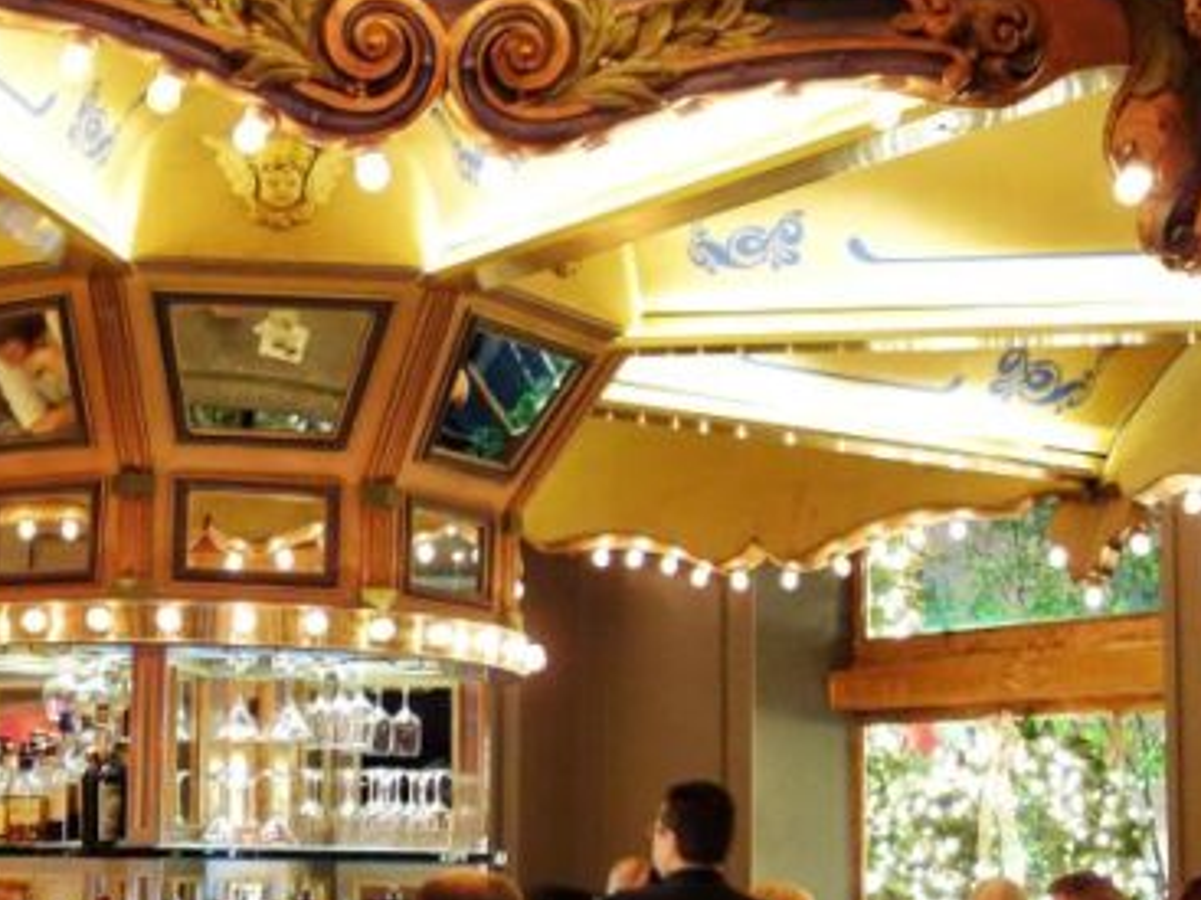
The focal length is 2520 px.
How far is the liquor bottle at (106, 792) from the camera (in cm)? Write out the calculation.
Opposite edges: (107, 739), (106, 848)
Actual size: about 26.2 cm
Size in pixels = sqrt((107 - 106)^2 + (848 - 739)^2) = 109 px
Distance = focal length * actual size / size in pixels = 2520 * 26.2 / 109 = 605.7 cm
